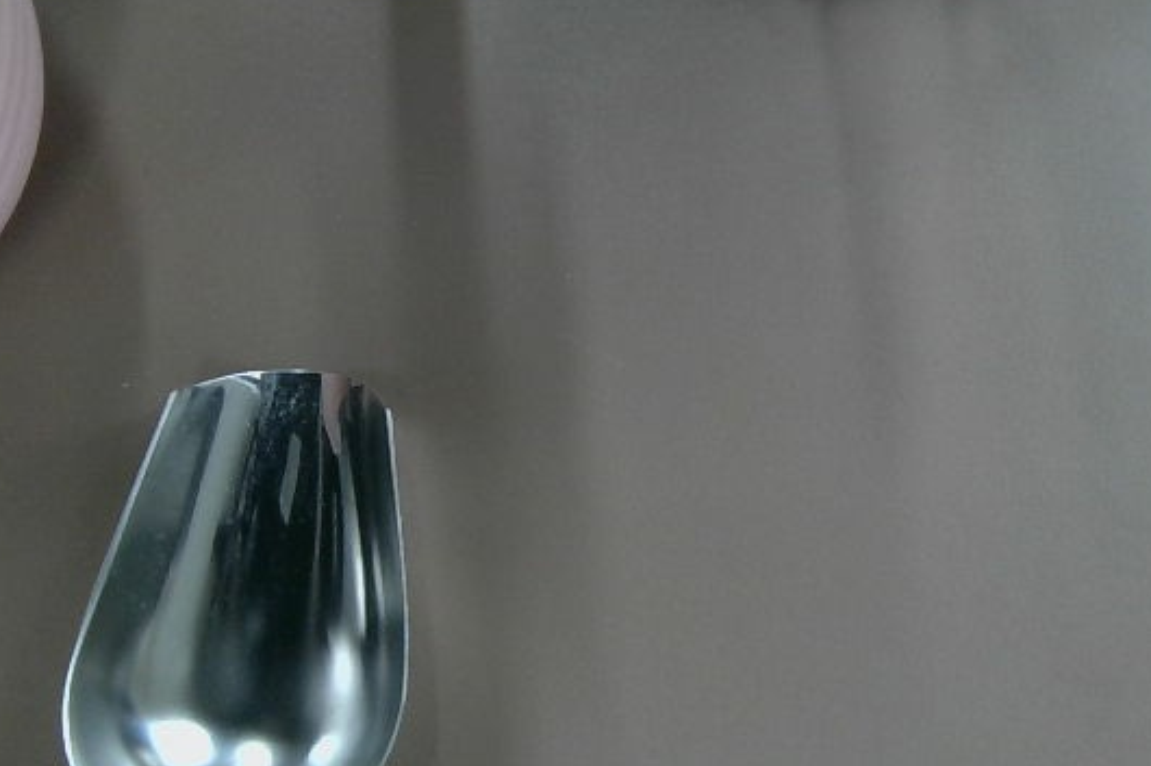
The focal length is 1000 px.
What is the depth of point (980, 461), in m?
0.32
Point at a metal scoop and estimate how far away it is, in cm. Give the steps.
Location: (231, 706)
Opposite edges: (90, 606), (403, 703)
Apparent size = sqrt((403 - 90)**2 + (703 - 606)**2) = 328 px
Real size ~ 9.5 cm
Depth = focal length * real size / apparent size = 1000 * 9.5 / 328 = 29.0 cm
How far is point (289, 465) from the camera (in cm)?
30.0
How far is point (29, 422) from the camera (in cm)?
32.4
